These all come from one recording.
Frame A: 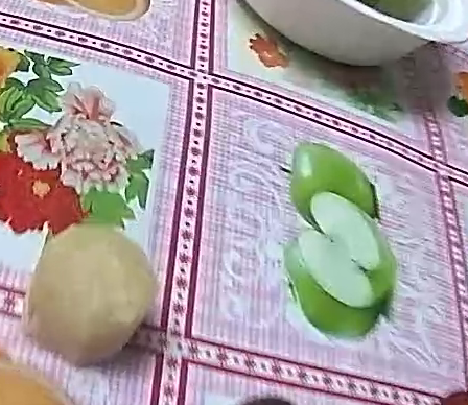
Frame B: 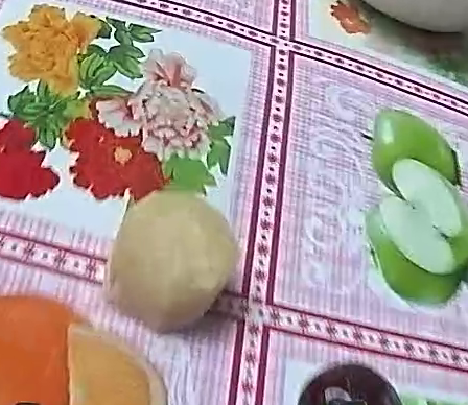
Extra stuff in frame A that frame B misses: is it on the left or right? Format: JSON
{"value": "right"}
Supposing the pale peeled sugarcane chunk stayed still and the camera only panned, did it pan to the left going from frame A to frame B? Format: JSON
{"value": "yes"}
